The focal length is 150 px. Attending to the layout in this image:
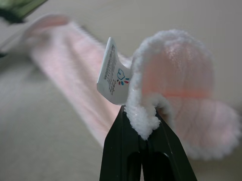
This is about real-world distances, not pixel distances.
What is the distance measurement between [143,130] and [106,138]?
1.6 centimetres

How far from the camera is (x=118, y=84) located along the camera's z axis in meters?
0.093

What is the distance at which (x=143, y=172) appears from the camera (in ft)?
0.211

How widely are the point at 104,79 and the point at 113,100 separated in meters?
0.014

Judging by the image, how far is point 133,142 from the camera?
60mm

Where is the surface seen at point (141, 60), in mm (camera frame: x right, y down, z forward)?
(12, -17, 84)

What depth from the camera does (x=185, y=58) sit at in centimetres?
10.4

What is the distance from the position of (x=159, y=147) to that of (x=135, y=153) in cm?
1.0

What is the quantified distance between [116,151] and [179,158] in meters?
0.024

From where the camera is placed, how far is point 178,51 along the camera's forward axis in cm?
9.6

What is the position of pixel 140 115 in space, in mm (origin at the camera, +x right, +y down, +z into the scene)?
(9, 11, 67)

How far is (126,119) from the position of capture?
0.068 meters

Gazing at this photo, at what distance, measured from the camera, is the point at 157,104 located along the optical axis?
0.255ft

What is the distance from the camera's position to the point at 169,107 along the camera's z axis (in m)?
0.086

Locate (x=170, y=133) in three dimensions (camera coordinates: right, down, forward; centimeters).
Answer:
(2.3, 1.9, 6.6)

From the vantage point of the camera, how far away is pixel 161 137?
0.064 metres
